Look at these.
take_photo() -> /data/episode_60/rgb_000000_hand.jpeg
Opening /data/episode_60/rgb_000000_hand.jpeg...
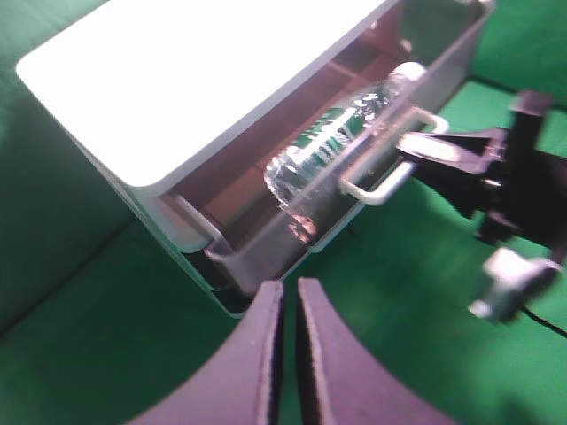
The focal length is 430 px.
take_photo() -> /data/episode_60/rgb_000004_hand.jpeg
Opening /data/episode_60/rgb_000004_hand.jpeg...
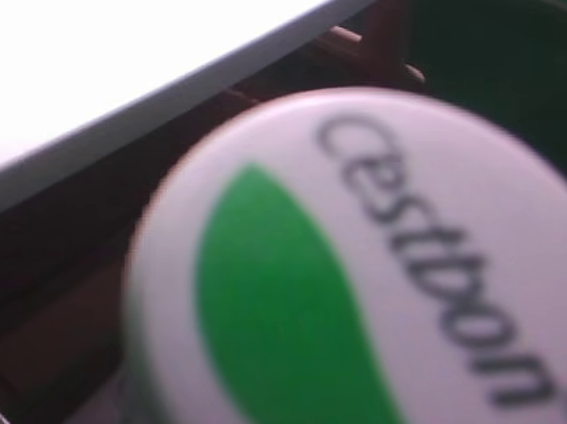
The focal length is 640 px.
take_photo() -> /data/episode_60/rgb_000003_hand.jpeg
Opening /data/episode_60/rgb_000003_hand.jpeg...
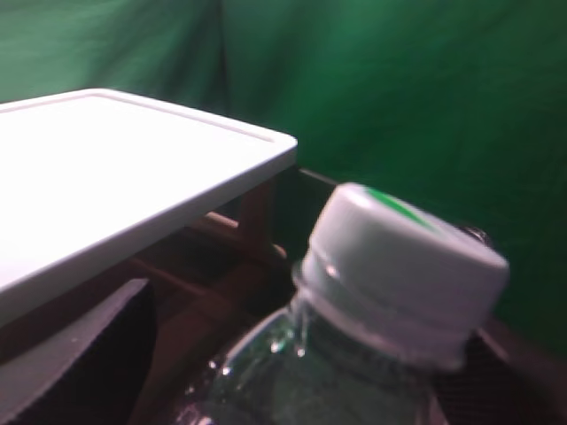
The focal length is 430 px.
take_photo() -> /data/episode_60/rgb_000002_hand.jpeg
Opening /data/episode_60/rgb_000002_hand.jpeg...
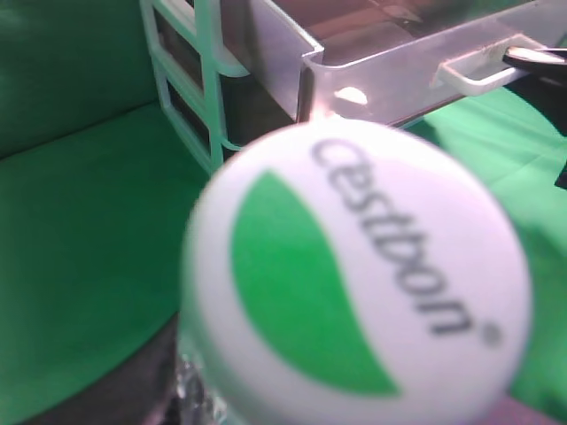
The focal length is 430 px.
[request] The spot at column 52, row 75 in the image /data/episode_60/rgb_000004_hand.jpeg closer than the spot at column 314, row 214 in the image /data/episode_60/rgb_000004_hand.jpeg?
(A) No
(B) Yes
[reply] A
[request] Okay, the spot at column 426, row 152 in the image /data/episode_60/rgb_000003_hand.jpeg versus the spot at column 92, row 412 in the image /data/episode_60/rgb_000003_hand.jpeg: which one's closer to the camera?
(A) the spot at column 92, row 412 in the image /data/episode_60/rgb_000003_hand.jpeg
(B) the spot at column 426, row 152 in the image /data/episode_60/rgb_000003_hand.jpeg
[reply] A
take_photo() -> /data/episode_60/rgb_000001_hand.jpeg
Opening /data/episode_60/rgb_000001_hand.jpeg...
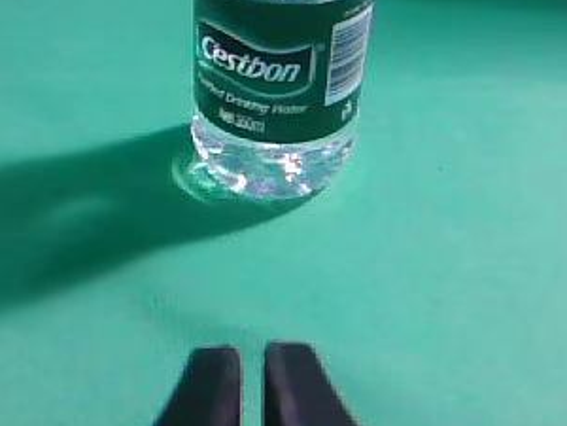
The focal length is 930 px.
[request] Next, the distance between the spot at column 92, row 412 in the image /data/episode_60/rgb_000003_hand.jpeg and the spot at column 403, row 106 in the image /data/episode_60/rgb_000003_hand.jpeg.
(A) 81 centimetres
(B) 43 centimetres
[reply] B
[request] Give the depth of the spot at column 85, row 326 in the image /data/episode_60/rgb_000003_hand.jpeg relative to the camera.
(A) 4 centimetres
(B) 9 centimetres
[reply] B
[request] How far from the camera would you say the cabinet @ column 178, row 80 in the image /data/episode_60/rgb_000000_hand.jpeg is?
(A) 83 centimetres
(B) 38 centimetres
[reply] B
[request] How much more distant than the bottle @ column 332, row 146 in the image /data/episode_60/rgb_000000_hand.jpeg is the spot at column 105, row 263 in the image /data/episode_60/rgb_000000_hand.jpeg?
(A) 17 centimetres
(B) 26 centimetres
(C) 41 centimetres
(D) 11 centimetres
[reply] B
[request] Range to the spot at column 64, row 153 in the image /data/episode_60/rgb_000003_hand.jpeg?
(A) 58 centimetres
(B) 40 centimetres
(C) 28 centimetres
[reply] C
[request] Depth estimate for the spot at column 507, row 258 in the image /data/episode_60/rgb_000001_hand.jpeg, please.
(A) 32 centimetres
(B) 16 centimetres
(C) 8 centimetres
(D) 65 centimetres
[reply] A
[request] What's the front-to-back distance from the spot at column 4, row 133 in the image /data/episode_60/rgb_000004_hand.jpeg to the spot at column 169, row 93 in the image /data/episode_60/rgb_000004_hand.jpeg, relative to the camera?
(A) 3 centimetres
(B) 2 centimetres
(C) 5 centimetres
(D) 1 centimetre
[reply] A
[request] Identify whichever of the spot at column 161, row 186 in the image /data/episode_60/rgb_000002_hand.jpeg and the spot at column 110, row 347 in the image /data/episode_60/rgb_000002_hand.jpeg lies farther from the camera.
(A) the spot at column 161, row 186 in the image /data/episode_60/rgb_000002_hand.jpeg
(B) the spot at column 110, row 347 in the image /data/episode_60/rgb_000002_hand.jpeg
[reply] A
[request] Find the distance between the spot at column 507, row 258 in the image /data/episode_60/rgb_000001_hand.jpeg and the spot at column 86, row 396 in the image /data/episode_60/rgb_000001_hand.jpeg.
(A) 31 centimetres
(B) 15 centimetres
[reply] B
